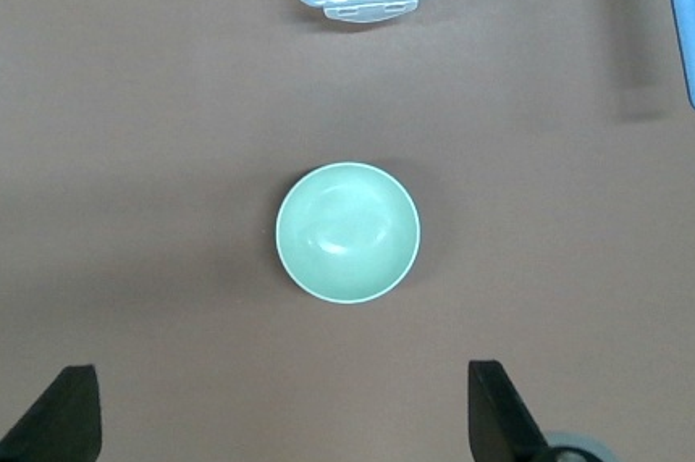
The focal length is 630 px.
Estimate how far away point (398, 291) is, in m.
0.64
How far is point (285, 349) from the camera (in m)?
0.65
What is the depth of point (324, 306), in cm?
64.3
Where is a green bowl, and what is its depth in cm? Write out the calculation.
Pixel: (349, 231)
Edge pixels: (275, 232), (421, 232)
Span in the image = 421 - 275 = 146 px
True span ≈ 14.1 cm
Distance from the camera = focal length × true span / span in the image = 630 × 14.1 / 146 = 60.8 cm
